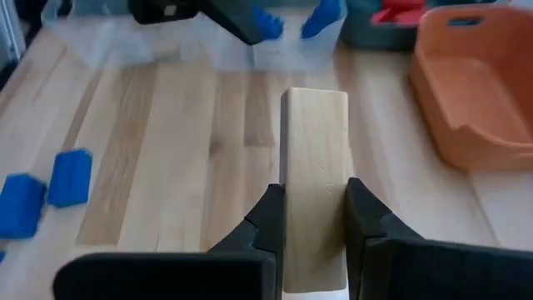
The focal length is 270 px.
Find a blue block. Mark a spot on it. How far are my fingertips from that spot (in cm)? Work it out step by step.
Where the fingertips would meet: at (298, 198), depth: about 10.9 cm
Blue block: at (72, 165), depth: about 30.7 cm
Ahead = object depth - fingertip depth = 30.7 - 10.9 = 19.8 cm
Right of the fingertips: about -23.8 cm
Down from the fingertips: about -0.4 cm
Distance = sqrt(ahead^2 + right^2 + down^2) = sqrt(19.8^2 + (-23.8)^2 + (-0.4)^2) = 31.0 cm
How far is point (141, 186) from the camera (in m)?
0.315
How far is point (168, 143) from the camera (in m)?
0.344
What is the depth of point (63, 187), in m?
0.294
